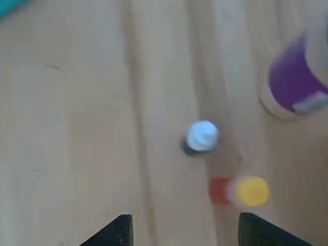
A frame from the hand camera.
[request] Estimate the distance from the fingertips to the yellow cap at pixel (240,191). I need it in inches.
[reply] The gap from the gripper tips to the yellow cap at pixel (240,191) is around 2.8 inches.
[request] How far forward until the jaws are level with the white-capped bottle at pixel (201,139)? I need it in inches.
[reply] To be level with the white-capped bottle at pixel (201,139), the gripper must still advance 3.6 inches.
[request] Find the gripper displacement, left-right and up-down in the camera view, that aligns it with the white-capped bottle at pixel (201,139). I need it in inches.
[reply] Lining up the fingers on the white-capped bottle at pixel (201,139) means moving them 0.7 inches to the right and 0.2 inches up.
